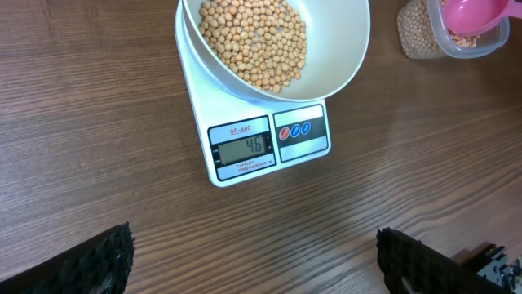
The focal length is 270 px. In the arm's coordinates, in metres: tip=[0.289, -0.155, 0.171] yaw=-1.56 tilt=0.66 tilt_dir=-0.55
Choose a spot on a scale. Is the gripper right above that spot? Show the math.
Scale: at (262, 135)
Going straight down, the gripper lands at: (191, 195)
Gap right in the image: about 0.068 m
Gap up in the image: about 0.061 m
Image right, in the arm's axes = (cos(yaw), sin(yaw)) = (cos(-1.56), sin(-1.56)) = (0.011, -1.000)
Image up, in the arm's axes = (-sin(yaw), cos(yaw)) = (1.000, 0.011)
Move = gap right * image right + gap up * image up = 0.068 * (0.011, -1.000) + 0.061 * (1.000, 0.011) = (0.062, -0.067) m
Goal = tip + move = (0.289, -0.155) + (0.062, -0.067) = (0.351, -0.222) m
Distance to move = sqrt(0.062^2 + (-0.067)^2) = 0.091 m
Lined up (within 0.02 m)? 0.091 >= 0.02, so no
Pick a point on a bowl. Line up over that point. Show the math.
Bowl: at (336, 19)
Going straight down, the gripper lands at: (191, 195)
Gap right in the image: about 0.125 m
Gap up in the image: about 0.175 m
Image right, in the arm's axes = (cos(yaw), sin(yaw)) = (cos(-1.56), sin(-1.56)) = (0.011, -1.000)
Image up, in the arm's axes = (-sin(yaw), cos(yaw)) = (1.000, 0.011)
Move = gap right * image right + gap up * image up = 0.125 * (0.011, -1.000) + 0.175 * (1.000, 0.011) = (0.176, -0.123) m
Goal = tip + move = (0.289, -0.155) + (0.176, -0.123) = (0.465, -0.278) m
Distance to move = sqrt(0.176^2 + (-0.123)^2) = 0.215 m
Lined up before moving (within 0.02 m)? 0.215 >= 0.02, so no
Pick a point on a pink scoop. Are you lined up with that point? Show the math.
Pink scoop: at (471, 15)
Going straight down, the gripper lands at: (191, 195)
Gap right in the image: about 0.362 m
Gap up in the image: about 0.240 m
Image right, in the arm's axes = (cos(yaw), sin(yaw)) = (cos(-1.56), sin(-1.56)) = (0.011, -1.000)
Image up, in the arm's axes = (-sin(yaw), cos(yaw)) = (1.000, 0.011)
Move = gap right * image right + gap up * image up = 0.362 * (0.011, -1.000) + 0.240 * (1.000, 0.011) = (0.244, -0.359) m
Goal = tip + move = (0.289, -0.155) + (0.244, -0.359) = (0.533, -0.514) m
Distance to move = sqrt(0.244^2 + (-0.359)^2) = 0.434 m
Lined up (within 0.02 m)? 0.434 >= 0.02, so no
